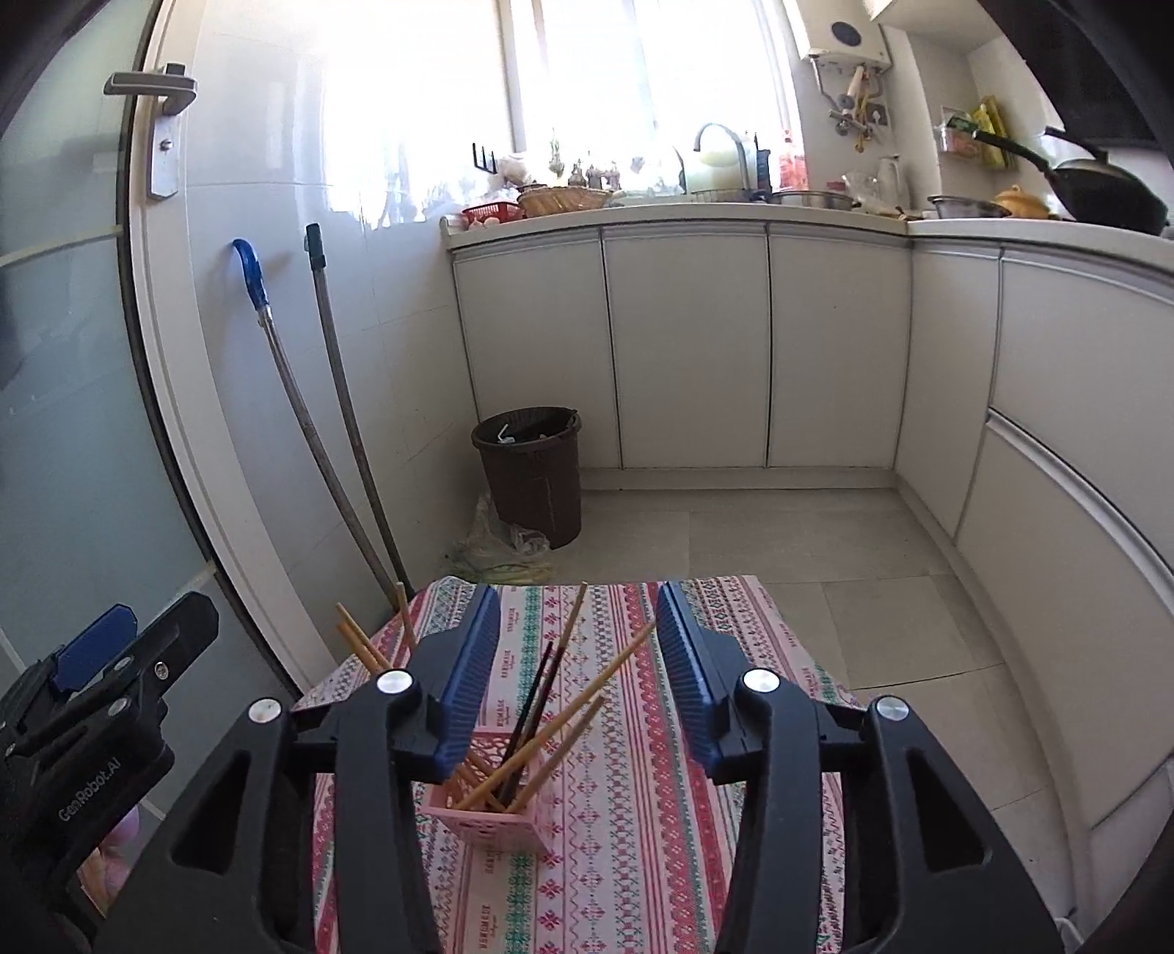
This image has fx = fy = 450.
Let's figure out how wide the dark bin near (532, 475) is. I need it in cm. approximately 21.1cm
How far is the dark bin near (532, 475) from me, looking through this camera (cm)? approximately 97.0cm
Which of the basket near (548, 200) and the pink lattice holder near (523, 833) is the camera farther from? the basket
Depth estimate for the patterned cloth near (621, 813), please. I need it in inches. approximately 11.5in
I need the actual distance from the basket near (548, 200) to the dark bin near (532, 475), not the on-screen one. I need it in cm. approximately 71.7cm
